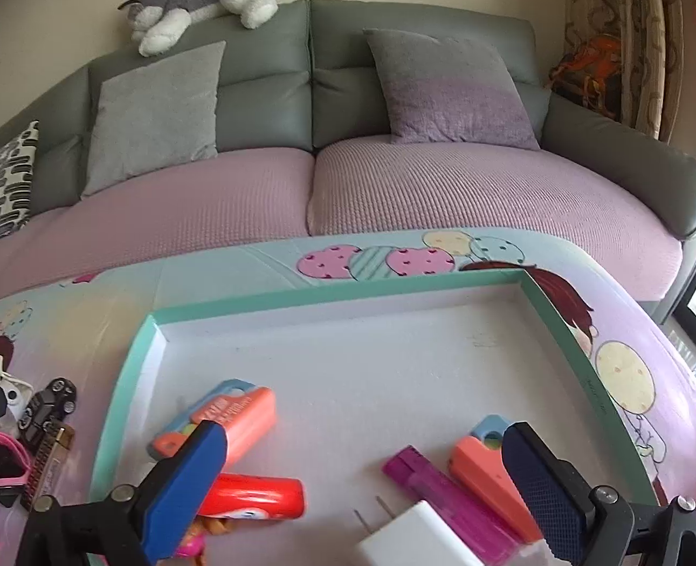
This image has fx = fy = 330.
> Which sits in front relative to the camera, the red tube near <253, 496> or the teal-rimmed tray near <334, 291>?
red tube
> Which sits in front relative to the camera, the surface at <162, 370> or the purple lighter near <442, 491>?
purple lighter near <442, 491>
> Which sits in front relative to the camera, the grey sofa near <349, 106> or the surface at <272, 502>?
surface at <272, 502>
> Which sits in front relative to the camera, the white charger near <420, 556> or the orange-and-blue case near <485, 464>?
white charger
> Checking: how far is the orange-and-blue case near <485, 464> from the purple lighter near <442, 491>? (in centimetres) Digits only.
2.5
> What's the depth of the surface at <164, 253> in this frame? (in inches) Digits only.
15.2
